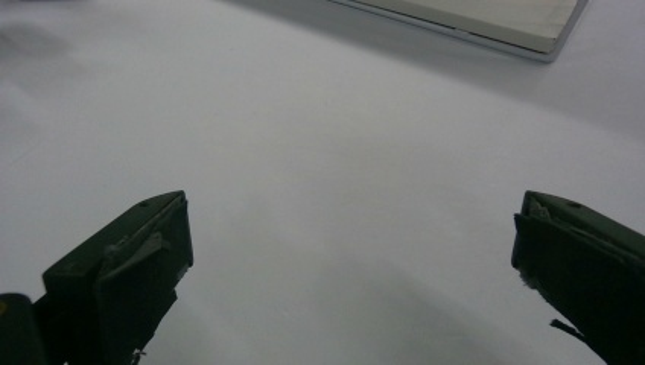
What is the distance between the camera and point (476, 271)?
136mm

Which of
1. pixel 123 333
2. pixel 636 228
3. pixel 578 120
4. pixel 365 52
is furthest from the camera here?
pixel 365 52

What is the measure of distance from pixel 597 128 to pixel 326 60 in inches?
6.46

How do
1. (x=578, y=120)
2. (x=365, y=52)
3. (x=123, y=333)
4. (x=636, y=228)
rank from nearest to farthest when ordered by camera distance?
(x=123, y=333)
(x=636, y=228)
(x=578, y=120)
(x=365, y=52)

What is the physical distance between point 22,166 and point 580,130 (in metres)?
0.318

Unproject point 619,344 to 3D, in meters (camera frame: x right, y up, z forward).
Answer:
(0.056, -0.031, 0.062)

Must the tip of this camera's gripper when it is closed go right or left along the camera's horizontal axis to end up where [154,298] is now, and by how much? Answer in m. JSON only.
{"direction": "left", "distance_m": 0.045}

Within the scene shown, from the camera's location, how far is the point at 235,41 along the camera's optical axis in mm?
256

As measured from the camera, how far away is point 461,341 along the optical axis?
0.122 m

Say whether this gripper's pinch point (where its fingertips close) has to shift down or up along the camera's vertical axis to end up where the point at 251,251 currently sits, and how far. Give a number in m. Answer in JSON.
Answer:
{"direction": "down", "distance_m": 0.025}

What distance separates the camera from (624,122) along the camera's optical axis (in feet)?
0.571

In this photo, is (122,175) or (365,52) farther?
(365,52)

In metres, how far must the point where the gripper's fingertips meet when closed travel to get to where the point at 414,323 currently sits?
0.057

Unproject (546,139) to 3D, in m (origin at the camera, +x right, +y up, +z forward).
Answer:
(0.118, 0.023, 0.173)

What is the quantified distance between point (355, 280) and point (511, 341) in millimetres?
61

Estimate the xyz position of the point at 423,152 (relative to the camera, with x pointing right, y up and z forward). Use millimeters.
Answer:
(54, 16, 175)

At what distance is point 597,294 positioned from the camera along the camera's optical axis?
6.5 cm

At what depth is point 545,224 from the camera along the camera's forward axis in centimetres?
7.5

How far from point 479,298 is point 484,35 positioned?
17.3 cm

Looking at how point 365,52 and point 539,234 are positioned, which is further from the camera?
point 365,52

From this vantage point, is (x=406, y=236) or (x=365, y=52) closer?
(x=406, y=236)

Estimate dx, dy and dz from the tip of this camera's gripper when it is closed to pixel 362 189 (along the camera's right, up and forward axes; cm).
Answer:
(1.2, 0.3, 5.3)

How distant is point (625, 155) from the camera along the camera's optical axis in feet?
0.532

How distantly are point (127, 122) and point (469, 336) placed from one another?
22.3 cm

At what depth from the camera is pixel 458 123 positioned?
0.606 feet

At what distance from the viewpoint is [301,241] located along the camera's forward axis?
152 mm

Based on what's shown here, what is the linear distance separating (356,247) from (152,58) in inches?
8.61
